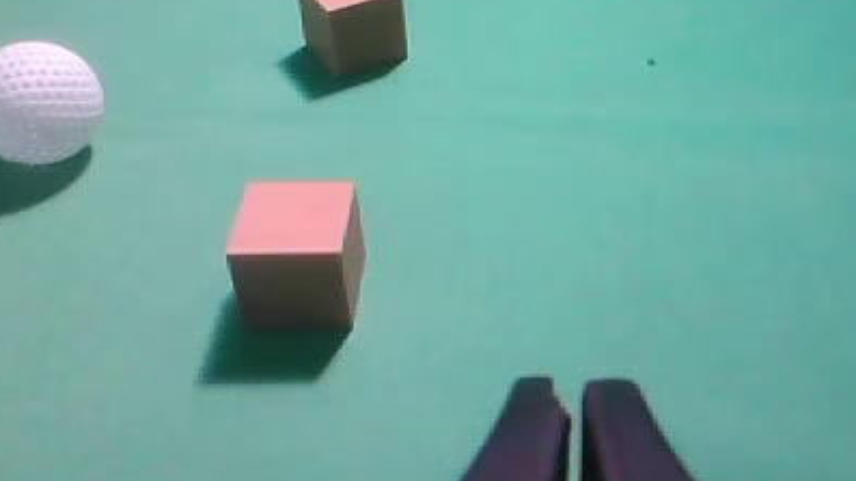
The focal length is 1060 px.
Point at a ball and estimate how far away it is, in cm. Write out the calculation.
Position in the image: (35, 102)
Edges: (36, 42), (36, 165)
Apparent size = 165 - 42 = 123 px
Physical size: about 3.8 cm
Distance = focal length * physical size / apparent size = 1060 * 3.8 / 123 = 32.7 cm
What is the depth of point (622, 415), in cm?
10.4
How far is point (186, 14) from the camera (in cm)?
42.1
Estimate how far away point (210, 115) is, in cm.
36.9
